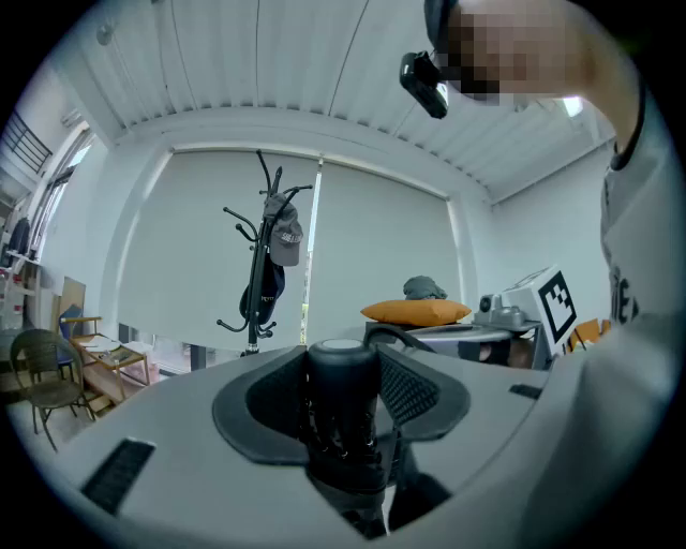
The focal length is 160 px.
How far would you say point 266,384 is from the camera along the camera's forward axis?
62 millimetres

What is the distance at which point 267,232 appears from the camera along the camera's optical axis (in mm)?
572

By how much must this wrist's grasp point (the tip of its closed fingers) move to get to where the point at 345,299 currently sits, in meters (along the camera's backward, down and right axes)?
(-1.156, 0.176, 0.019)

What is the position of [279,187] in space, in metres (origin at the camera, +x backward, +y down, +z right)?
(-1.301, -0.751, -0.564)

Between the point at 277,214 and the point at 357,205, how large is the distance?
1.103 m

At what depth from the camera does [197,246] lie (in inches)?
39.86

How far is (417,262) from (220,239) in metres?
1.790

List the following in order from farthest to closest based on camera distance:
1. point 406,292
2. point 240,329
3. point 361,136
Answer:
point 361,136
point 406,292
point 240,329

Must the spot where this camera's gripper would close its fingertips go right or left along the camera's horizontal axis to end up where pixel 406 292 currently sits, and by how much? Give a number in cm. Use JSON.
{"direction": "right", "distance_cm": 35.1}

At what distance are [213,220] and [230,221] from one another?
0.156m

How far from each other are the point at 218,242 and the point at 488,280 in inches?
112.06

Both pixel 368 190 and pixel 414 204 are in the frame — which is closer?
pixel 368 190

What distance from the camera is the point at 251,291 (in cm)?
53.1

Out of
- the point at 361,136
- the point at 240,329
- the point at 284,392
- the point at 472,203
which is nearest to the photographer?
the point at 284,392

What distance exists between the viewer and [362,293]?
131.7 centimetres

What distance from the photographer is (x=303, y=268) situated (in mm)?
1228

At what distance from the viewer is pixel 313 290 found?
1212 mm

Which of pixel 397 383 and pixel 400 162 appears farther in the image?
pixel 400 162

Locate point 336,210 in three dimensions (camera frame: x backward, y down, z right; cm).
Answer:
(-140.8, -54.4, -5.6)

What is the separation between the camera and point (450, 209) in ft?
6.255

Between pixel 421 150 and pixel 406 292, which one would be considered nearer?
pixel 406 292

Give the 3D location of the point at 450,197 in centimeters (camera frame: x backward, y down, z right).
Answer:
(-190.6, -102.4, 151.9)

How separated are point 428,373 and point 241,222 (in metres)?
1.438

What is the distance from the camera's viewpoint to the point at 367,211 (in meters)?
1.503

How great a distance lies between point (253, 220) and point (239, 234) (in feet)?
0.521

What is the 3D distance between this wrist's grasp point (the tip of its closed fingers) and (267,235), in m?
0.575

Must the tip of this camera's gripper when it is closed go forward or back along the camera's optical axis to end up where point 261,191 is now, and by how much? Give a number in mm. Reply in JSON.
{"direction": "forward", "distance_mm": 629}
